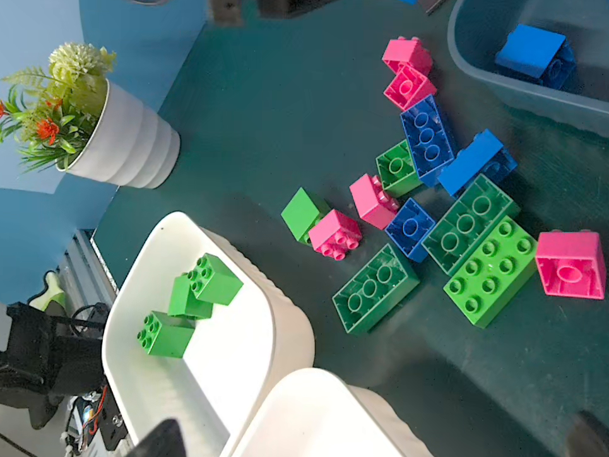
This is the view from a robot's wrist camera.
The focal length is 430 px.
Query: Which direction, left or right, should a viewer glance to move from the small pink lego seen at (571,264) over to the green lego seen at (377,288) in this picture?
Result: left
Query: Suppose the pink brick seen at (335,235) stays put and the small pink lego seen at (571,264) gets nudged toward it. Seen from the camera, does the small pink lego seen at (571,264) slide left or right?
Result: left
